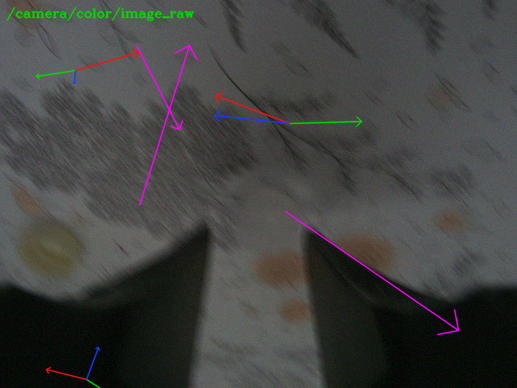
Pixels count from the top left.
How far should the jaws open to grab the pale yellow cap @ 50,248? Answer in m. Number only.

0.030

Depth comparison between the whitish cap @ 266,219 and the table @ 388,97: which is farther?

whitish cap

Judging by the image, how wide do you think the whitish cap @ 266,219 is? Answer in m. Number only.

0.032

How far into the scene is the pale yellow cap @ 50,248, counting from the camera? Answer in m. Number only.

0.178

